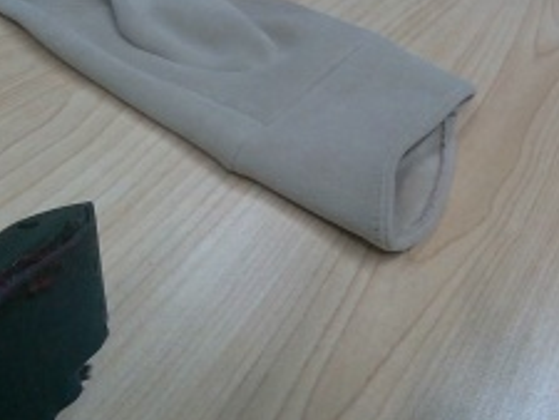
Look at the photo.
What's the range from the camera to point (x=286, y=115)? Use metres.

0.189

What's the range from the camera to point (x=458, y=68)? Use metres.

0.215

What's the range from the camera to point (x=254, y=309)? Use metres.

0.144

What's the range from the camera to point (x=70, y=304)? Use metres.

0.079

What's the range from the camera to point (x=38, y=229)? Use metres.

0.079

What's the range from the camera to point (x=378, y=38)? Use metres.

0.219

